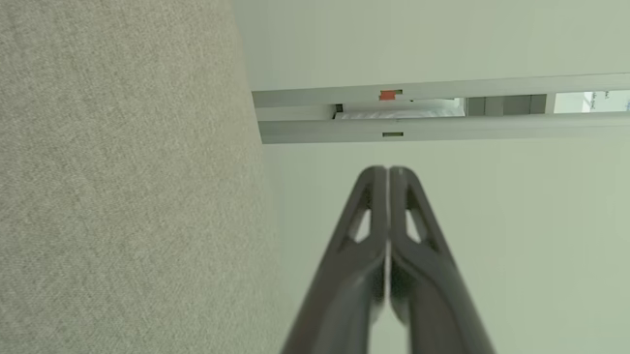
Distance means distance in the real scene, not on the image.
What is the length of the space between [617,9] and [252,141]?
0.565 metres

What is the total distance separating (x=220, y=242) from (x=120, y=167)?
0.126 m

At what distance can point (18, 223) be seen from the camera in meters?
0.189

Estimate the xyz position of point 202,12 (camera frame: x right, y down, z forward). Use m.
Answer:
(-0.078, -0.118, 0.339)

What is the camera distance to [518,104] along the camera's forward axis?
0.745 meters

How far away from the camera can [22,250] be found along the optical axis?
7.46 inches

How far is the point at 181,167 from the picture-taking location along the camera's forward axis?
30.1cm

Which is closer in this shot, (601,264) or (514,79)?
(514,79)

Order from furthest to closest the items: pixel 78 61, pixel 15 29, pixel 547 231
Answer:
pixel 547 231
pixel 78 61
pixel 15 29

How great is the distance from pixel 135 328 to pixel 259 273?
19.4 cm

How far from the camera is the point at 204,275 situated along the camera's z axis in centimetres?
32.9

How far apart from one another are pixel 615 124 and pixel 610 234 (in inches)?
9.57

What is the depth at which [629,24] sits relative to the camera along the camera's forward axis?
2.064 ft

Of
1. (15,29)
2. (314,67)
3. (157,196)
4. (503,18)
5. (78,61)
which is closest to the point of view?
(15,29)

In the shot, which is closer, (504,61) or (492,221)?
(504,61)

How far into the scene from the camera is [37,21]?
0.194 meters

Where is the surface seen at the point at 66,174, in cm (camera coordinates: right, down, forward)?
(-10.3, -0.2, 21.0)

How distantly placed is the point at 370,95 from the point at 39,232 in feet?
2.012

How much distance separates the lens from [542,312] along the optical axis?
98.4cm

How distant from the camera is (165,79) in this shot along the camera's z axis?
0.934 ft

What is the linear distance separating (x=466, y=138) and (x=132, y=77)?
0.626m

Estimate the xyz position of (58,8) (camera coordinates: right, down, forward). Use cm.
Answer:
(-10.6, -7.1, 20.5)

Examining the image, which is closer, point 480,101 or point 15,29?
point 15,29
